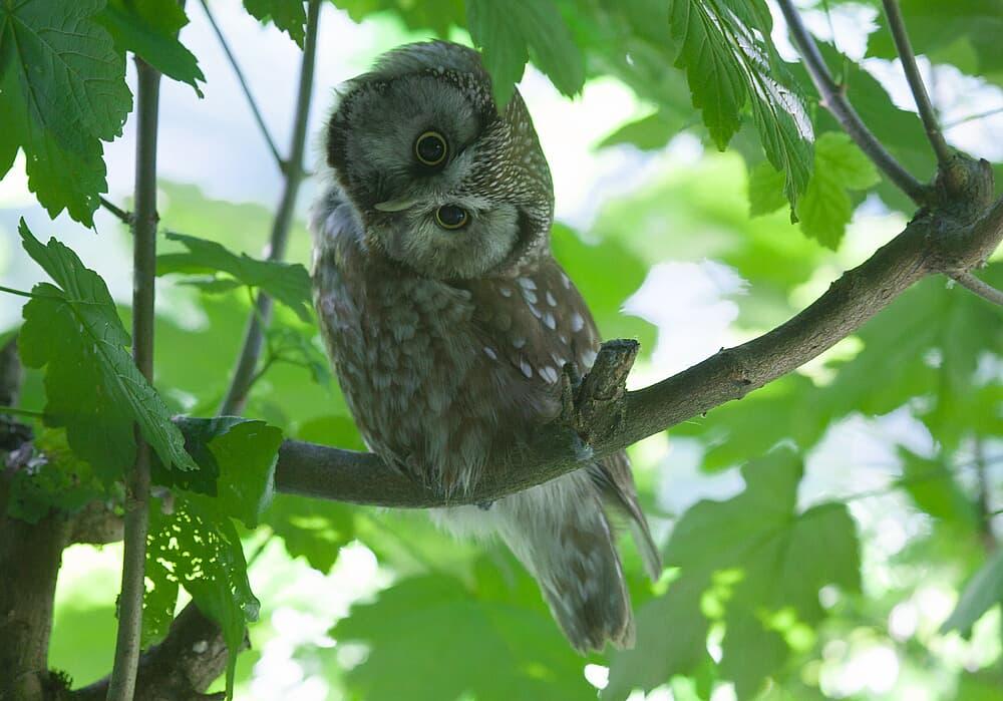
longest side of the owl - 0.24 m.
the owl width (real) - 0.10 m.
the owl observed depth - 0.60 m.
